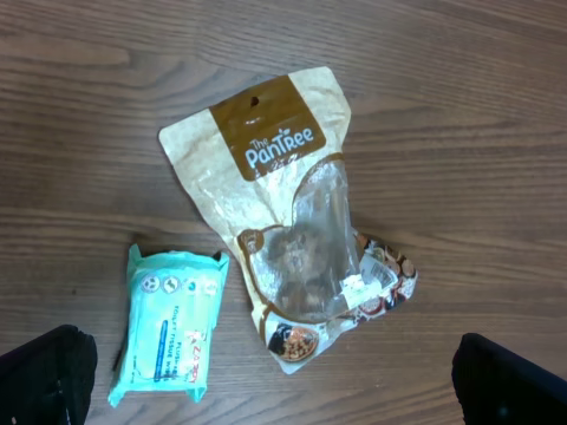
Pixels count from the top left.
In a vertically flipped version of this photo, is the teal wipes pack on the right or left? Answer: Left
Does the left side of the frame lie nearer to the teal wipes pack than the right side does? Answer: Yes
